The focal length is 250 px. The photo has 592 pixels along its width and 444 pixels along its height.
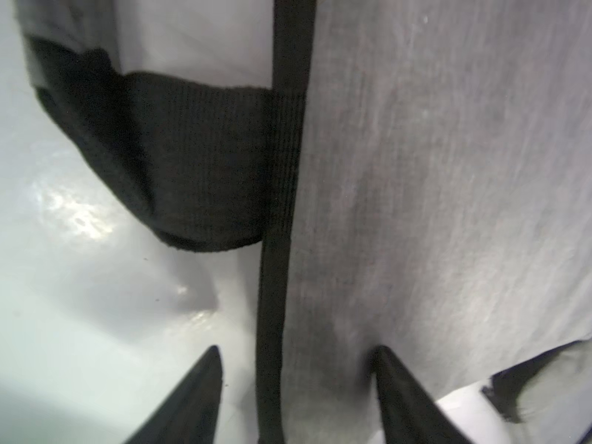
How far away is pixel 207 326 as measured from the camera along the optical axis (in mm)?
115

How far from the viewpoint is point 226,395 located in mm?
130

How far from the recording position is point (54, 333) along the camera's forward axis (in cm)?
9.5

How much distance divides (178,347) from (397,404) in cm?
9.2

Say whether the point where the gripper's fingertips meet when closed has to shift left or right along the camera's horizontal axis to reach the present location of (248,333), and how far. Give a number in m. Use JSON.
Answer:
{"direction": "left", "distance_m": 0.027}

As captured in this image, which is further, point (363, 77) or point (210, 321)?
point (210, 321)

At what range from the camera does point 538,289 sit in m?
0.149

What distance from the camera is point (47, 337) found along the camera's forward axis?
0.095 m

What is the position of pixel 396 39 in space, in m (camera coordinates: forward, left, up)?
(0.069, -0.029, 0.049)

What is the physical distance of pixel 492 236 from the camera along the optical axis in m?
0.110

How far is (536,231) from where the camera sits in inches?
4.85

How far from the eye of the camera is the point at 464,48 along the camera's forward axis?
7.6 cm

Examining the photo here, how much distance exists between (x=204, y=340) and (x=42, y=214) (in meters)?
0.075

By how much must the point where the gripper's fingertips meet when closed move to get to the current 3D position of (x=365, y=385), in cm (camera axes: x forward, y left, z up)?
(1.6, -2.8, -2.0)

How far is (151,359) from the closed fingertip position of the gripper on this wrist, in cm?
6.8

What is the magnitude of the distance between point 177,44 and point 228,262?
3.04 inches

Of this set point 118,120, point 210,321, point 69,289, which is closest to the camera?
point 118,120

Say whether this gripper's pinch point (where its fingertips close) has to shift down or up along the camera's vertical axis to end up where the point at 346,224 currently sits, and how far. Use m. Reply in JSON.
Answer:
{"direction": "up", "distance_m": 0.049}

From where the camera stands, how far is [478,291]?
124 millimetres

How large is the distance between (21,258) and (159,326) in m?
0.050

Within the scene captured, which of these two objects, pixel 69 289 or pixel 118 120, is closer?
pixel 118 120

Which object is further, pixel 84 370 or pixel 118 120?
pixel 84 370

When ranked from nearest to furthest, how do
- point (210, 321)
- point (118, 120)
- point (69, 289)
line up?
point (118, 120) < point (69, 289) < point (210, 321)

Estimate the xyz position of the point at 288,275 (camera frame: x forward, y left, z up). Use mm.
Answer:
(92, 2, -18)

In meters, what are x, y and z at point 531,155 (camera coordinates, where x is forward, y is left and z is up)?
(0.102, -0.101, 0.027)

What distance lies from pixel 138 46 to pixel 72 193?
5.0 cm

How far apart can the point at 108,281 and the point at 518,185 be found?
0.567ft
